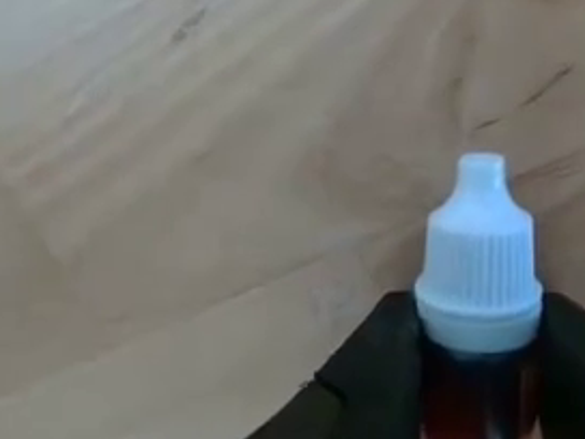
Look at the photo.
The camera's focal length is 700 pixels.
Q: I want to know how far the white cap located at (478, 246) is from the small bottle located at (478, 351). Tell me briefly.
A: The distance is about 1.4 centimetres.
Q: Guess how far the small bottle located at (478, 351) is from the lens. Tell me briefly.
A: Maybe 8.9 centimetres.
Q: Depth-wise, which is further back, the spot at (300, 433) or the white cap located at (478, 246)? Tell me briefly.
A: That's the white cap located at (478, 246).
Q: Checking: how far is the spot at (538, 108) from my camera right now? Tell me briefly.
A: Close to 8.4 centimetres.
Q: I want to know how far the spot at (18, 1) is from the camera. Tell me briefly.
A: Estimated at 10.2 centimetres.
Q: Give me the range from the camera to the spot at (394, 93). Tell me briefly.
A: It's 9.0 centimetres away.
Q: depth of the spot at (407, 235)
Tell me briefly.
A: Close to 9.6 centimetres.
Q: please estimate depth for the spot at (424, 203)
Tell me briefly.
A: Around 9.4 centimetres.
